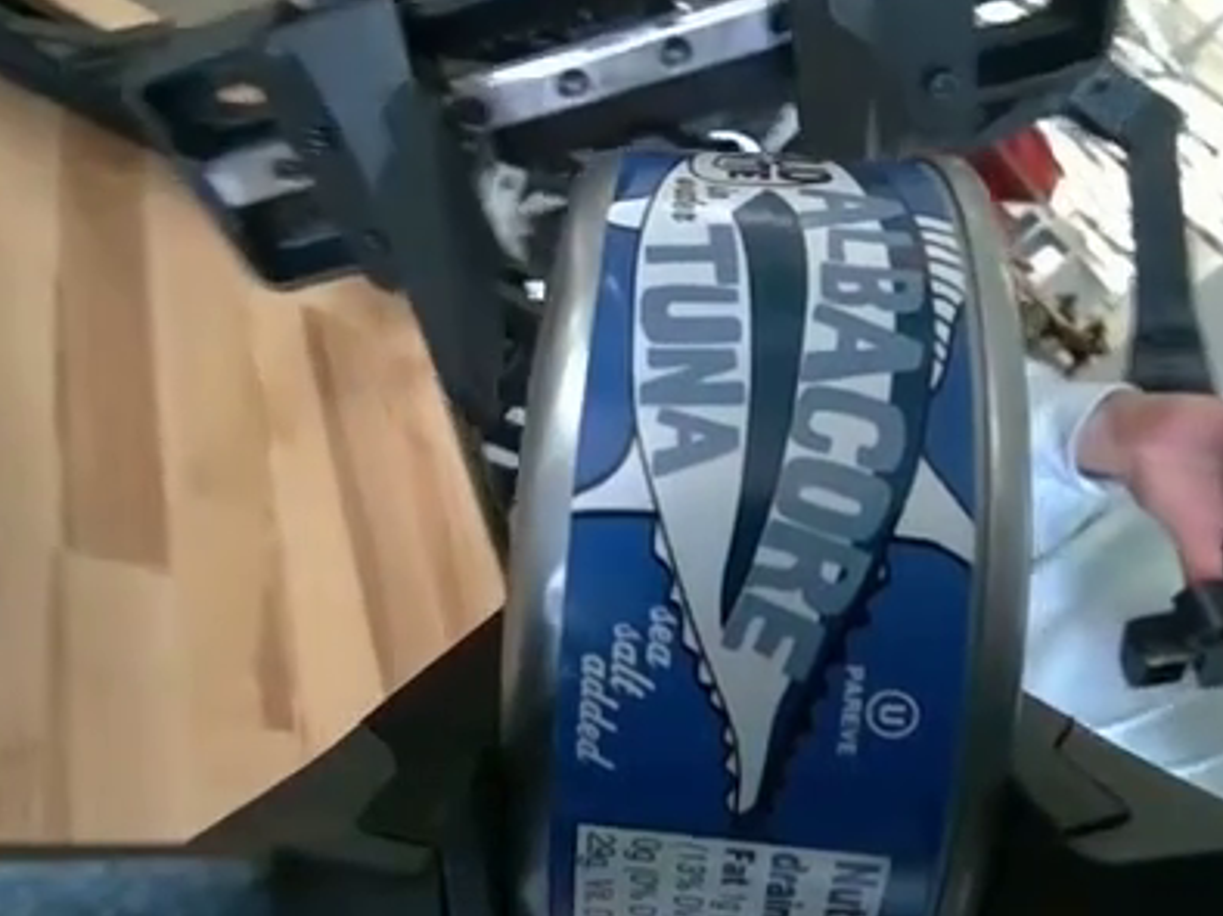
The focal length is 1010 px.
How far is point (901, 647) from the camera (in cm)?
6.6
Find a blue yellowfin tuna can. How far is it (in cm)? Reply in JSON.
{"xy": [768, 529], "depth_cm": 6.8}
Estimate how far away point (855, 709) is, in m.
0.07
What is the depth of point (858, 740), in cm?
6.7
